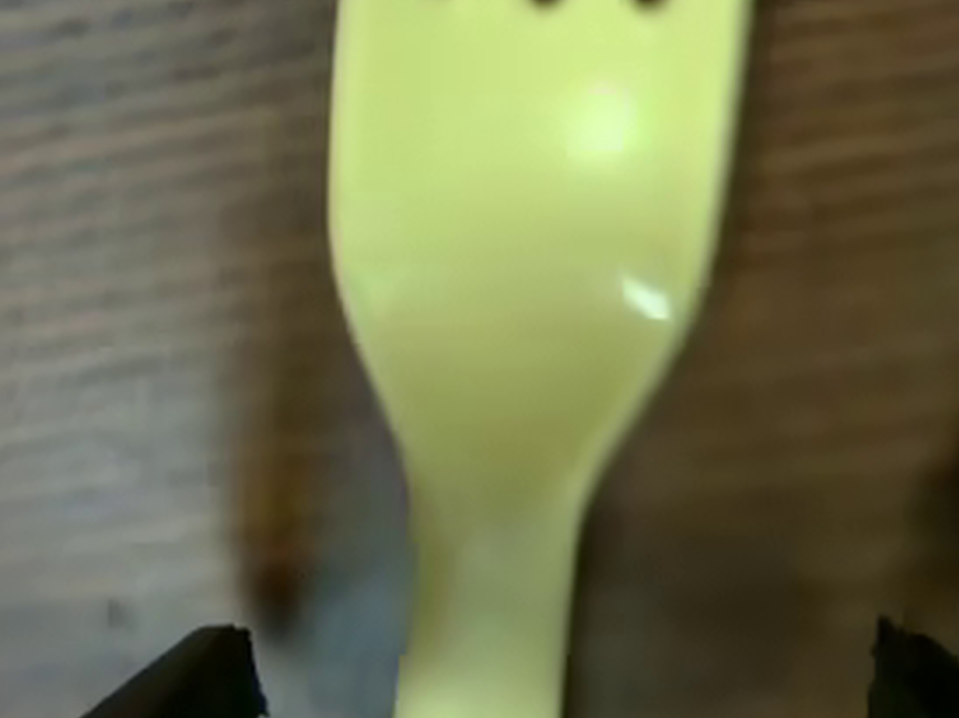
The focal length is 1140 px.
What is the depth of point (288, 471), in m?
0.093
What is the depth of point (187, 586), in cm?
9.9
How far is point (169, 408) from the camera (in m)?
0.089
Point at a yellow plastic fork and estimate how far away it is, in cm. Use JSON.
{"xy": [533, 113], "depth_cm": 6.8}
